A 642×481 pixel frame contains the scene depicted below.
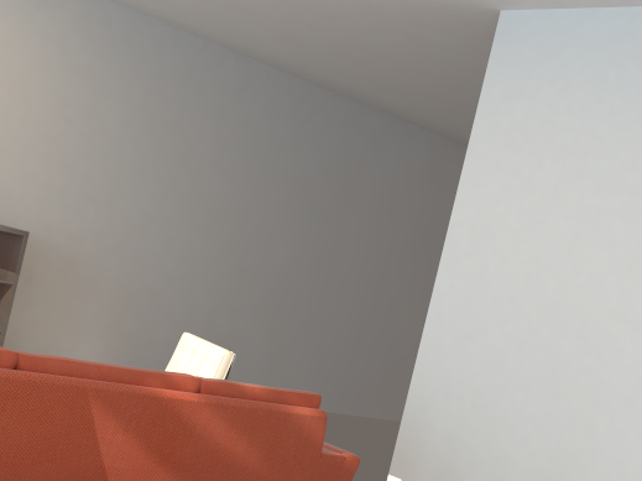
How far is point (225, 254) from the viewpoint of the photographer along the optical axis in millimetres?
10188

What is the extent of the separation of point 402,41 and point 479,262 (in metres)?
2.26

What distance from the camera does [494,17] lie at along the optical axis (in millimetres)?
7068

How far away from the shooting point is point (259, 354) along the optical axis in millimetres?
10667

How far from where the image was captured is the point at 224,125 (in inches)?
392

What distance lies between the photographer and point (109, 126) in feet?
29.8

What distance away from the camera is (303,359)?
11122mm

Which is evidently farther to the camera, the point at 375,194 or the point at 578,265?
the point at 375,194

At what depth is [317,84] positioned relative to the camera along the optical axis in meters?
10.7

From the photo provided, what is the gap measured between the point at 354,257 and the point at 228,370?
19.1 ft

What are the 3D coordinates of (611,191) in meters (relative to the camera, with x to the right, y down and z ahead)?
(1.55, -0.26, 6.13)

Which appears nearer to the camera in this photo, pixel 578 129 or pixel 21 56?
pixel 578 129

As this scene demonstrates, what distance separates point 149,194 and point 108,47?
1318mm

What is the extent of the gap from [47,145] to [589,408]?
15.8ft

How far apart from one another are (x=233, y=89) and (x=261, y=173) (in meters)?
0.87

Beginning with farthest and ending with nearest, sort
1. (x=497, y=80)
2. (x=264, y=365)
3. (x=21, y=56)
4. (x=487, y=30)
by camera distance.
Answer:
(x=264, y=365) → (x=21, y=56) → (x=487, y=30) → (x=497, y=80)

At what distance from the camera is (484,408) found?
640 centimetres

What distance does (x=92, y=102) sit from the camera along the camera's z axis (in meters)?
8.94

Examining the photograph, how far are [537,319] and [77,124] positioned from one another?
14.2ft

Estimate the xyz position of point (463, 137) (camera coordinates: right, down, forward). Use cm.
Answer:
(149, -108, 1193)

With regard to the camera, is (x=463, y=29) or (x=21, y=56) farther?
(x=21, y=56)

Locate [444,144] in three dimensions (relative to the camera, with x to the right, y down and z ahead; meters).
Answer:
(1.33, -1.04, 12.20)

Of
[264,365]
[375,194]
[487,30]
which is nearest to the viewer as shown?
[487,30]
